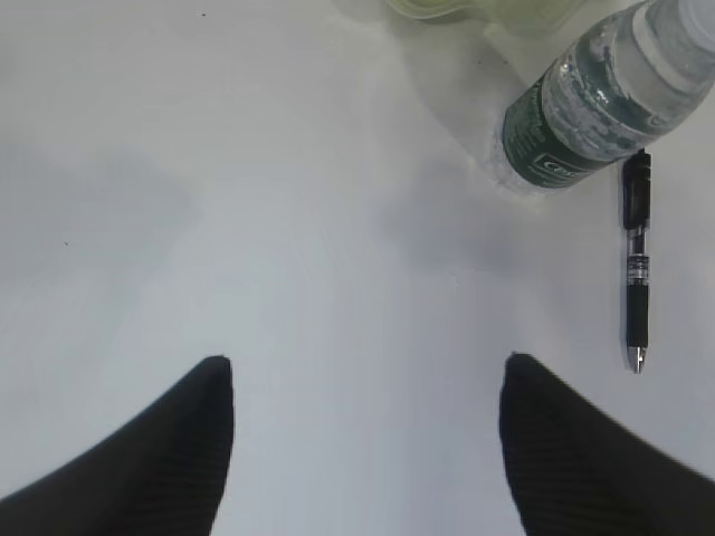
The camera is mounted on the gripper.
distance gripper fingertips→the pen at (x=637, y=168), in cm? 30cm
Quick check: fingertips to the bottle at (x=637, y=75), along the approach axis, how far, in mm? 134mm
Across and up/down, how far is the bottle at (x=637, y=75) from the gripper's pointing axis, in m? 0.11m right / 0.06m up
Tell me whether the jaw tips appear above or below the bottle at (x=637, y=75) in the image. below
